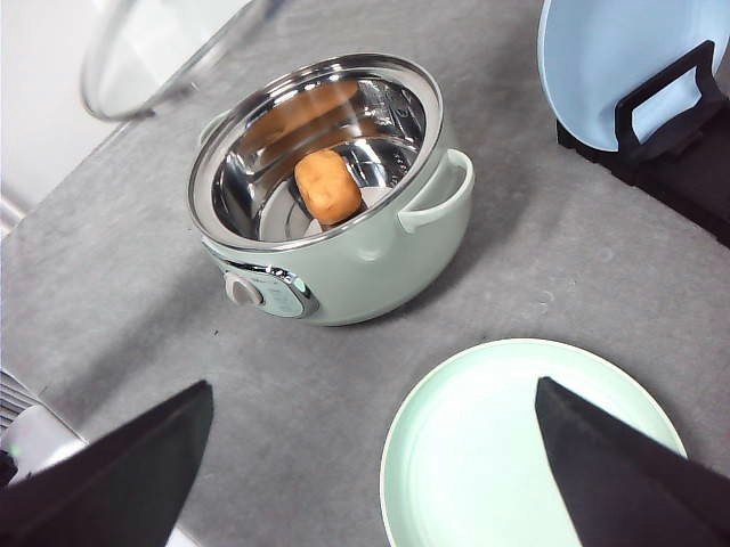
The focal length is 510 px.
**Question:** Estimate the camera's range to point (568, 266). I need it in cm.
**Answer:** 45.0

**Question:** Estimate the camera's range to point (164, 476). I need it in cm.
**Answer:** 10.0

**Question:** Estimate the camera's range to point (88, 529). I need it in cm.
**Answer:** 7.7

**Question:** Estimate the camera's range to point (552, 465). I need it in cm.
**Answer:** 11.6

